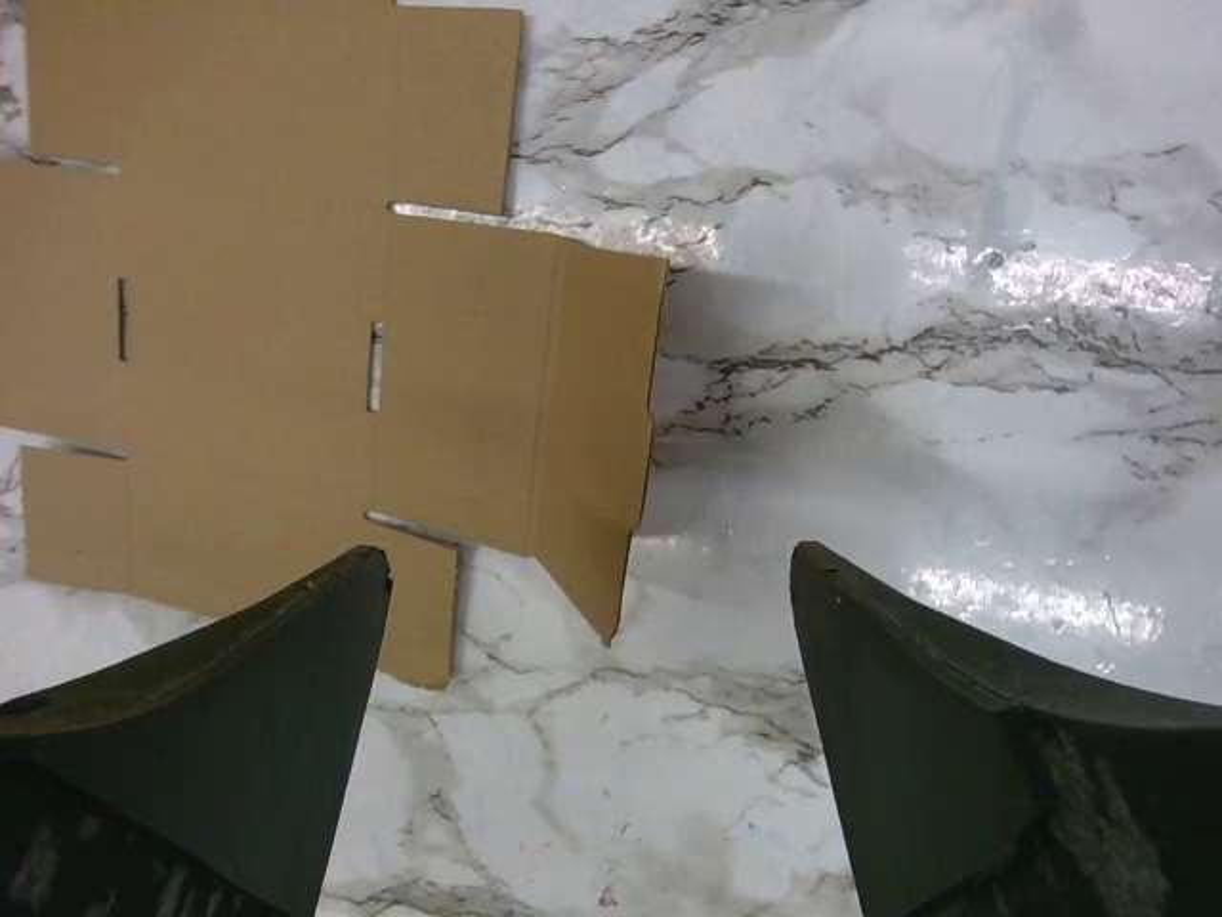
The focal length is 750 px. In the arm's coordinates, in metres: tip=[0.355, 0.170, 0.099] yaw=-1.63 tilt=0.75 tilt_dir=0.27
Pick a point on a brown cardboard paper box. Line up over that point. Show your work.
Brown cardboard paper box: at (210, 297)
Spot straight below the gripper: (634, 519)
Gap right in the picture ~ -0.166 m
Gap up in the picture ~ 0.059 m
Picture right, in the arm's axes = (cos(yaw), sin(yaw)) = (cos(-1.63), sin(-1.63)) = (-0.059, -0.998)
Picture up, in the arm's axes = (-sin(yaw), cos(yaw)) = (0.998, -0.059)
Move = gap right * picture right + gap up * picture up = -0.166 * (-0.059, -0.998) + 0.059 * (0.998, -0.059) = (0.069, 0.162) m
Target = tip + move = (0.355, 0.170) + (0.069, 0.162) = (0.424, 0.332) m
Distance to move = sqrt(0.069**2 + 0.162**2) = 0.176 m
Lined up to begin with (within 0.02 m)? 0.176 >= 0.02, so no
